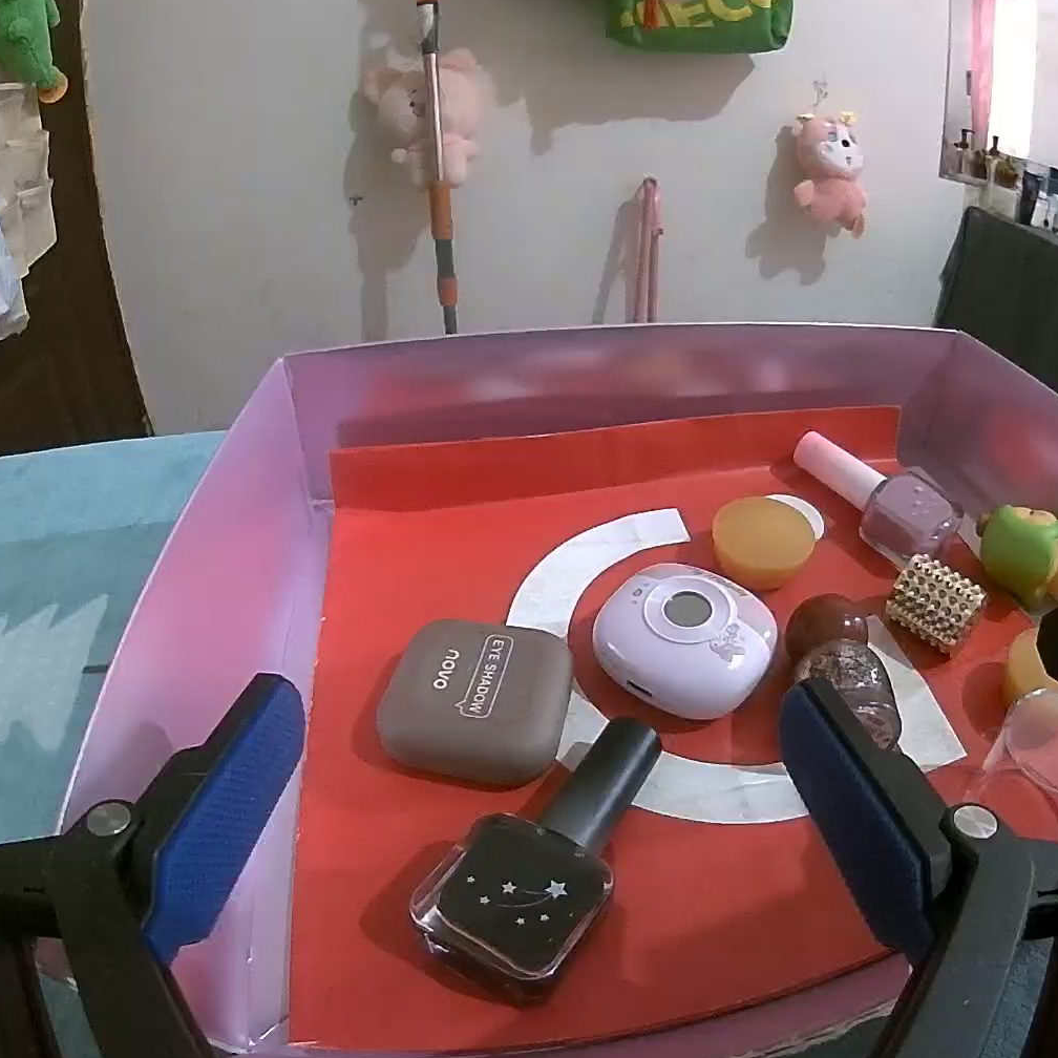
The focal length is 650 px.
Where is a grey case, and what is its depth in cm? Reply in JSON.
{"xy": [475, 696], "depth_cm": 16.2}
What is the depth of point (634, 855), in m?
0.140
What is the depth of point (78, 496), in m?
0.278
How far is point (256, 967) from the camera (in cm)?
11.1
